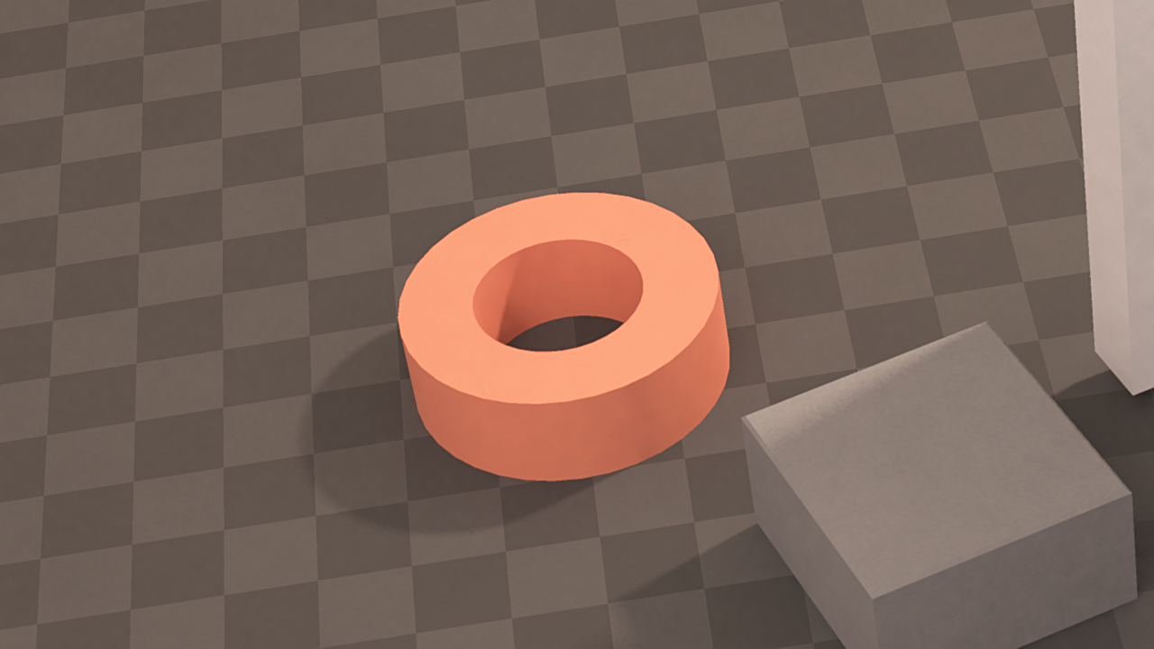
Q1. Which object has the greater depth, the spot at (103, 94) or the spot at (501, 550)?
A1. The spot at (103, 94).

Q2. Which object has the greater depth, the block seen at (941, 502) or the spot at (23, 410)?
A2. The spot at (23, 410).

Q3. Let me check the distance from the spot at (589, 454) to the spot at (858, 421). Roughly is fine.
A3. Around 0.06 m.

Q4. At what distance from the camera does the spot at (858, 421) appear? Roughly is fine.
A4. Around 0.62 m.

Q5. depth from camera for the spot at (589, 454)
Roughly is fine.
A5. Around 0.65 m.

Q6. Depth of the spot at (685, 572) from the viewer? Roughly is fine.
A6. Around 0.63 m.

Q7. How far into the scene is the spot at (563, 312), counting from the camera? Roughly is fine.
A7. Around 0.69 m.

